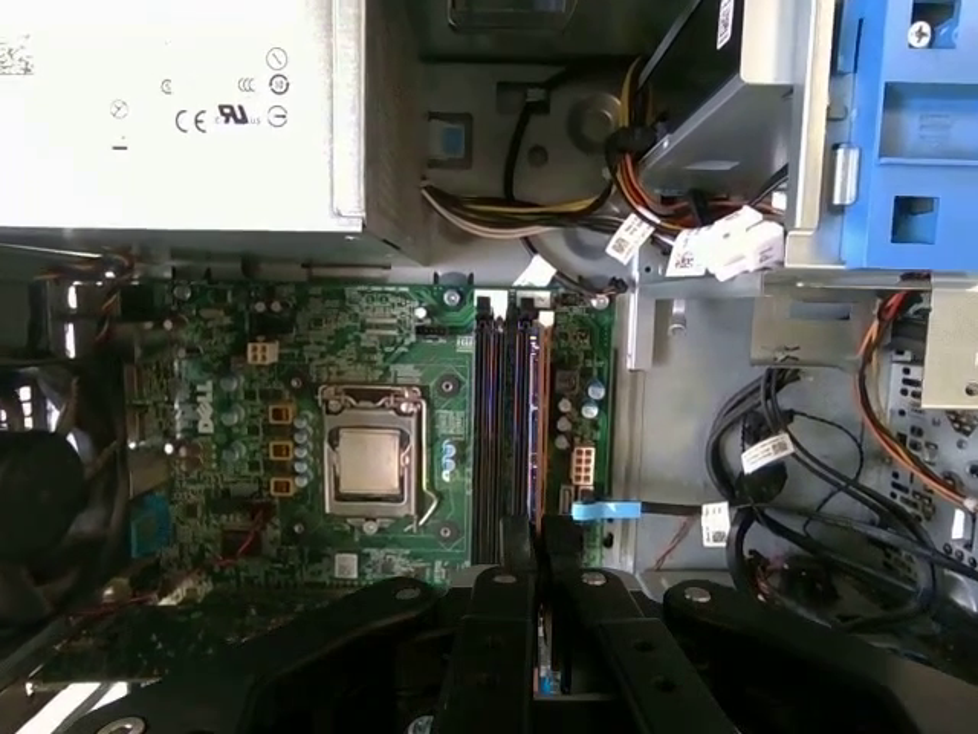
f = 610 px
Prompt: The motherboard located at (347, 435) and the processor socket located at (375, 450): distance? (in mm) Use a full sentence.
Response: distance from the motherboard located at (347, 435) to the processor socket located at (375, 450) is roughly 15 mm

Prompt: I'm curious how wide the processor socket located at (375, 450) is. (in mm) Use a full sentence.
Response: Side to side, the width of the processor socket located at (375, 450) is about 50 mm.

